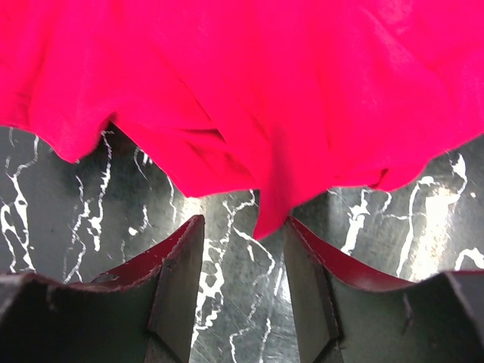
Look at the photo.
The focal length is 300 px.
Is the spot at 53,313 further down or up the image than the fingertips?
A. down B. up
A
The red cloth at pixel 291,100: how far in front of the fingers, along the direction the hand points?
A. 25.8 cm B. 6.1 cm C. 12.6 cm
B
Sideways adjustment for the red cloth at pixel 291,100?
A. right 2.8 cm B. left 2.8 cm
A
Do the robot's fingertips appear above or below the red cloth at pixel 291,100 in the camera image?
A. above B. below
B
